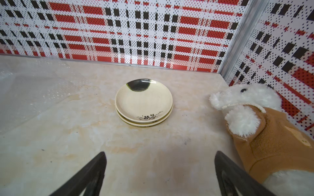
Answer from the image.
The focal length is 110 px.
The straight-line distance between the surface at <157, 43> and the dinner plates at <144, 101> is 28 centimetres.
In this photo, of the surface at <281, 60> and the surface at <157, 43>, the more distant one is the surface at <157, 43>.
The estimated depth of the dinner plates at <144, 101> from the camera is 32 centimetres.
The surface at <98, 168> and the surface at <153, 147> sit about 16 centimetres from each other.
The direct distance between the surface at <136, 106> and the surface at <122, 130> works out to 7 centimetres.
The depth at the surface at <284, 46> is 28 centimetres.
In the real scene, the surface at <281, 60> and the surface at <284, 46> are separated by 3 centimetres, point to point.
